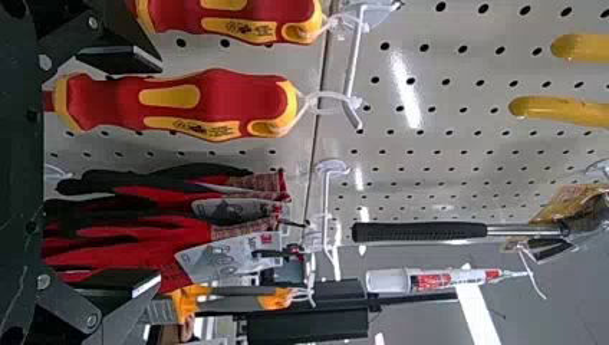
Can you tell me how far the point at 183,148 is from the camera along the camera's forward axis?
0.295 meters

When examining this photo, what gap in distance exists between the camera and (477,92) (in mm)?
260

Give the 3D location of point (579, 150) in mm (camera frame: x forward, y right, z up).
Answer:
(334, 298, 23)

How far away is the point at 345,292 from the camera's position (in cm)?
197.4

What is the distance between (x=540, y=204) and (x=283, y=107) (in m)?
0.459

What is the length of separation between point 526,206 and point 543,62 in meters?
0.271

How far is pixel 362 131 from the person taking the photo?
29.3 centimetres

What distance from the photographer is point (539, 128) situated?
30.1cm

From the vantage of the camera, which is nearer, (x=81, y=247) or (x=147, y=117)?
(x=147, y=117)

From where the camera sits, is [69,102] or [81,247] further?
[81,247]

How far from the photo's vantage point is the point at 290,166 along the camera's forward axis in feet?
1.088

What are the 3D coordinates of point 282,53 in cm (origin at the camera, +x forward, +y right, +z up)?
(22.0, -1.6, 8.3)

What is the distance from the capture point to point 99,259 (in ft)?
0.792

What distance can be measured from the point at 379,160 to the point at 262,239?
0.492 feet

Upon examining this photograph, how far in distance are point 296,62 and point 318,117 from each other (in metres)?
0.063

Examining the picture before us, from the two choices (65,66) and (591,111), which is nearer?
(591,111)

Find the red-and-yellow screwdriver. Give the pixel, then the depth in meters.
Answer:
(177, 105), 0.128 meters

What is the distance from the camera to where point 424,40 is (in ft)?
0.719

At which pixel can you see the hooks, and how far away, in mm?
[345,107], 145 mm
